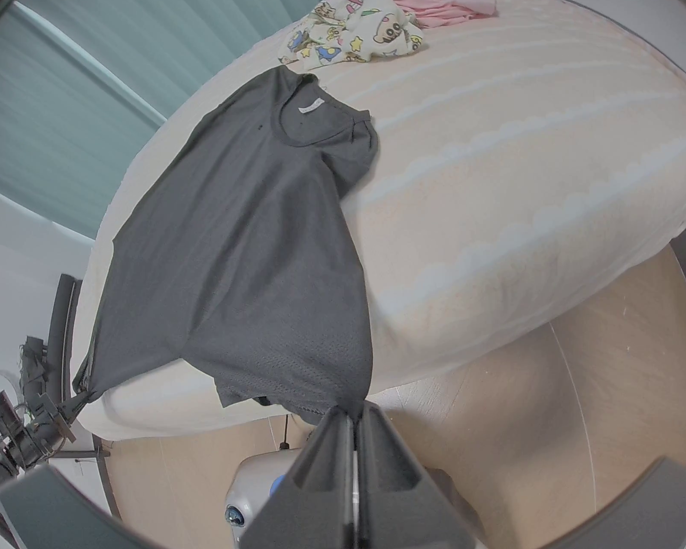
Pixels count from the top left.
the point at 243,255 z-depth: 0.17 m.
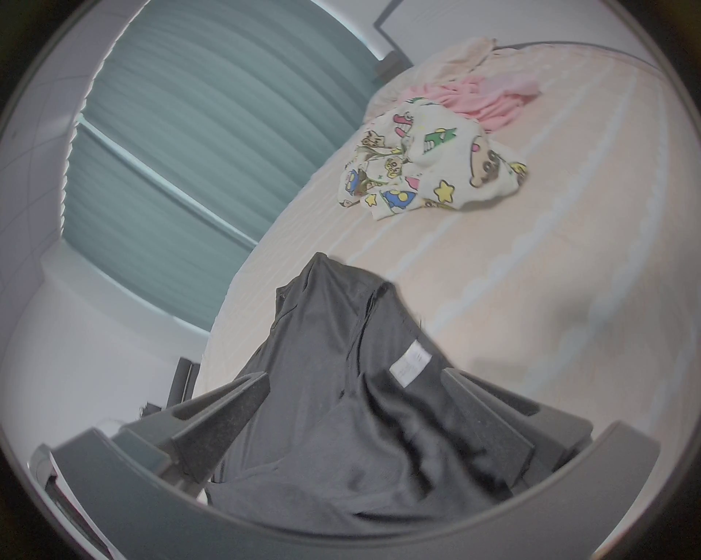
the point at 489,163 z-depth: 0.13 m.
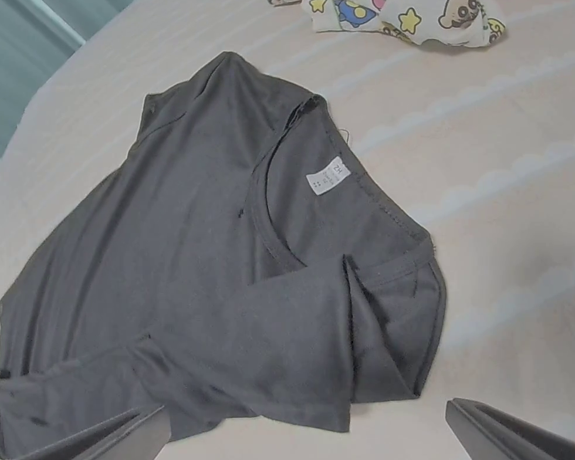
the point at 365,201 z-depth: 0.21 m.
